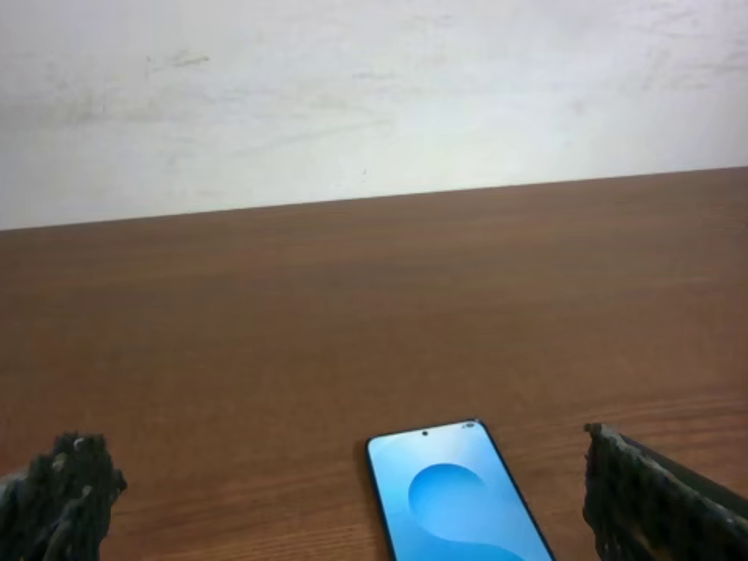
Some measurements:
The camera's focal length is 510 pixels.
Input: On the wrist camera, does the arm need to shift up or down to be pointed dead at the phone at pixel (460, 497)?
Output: Down.
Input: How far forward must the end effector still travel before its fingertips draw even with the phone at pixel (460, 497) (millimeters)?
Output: Approx. 125 millimeters.
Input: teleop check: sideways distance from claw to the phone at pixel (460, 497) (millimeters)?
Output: Right by 59 millimeters.
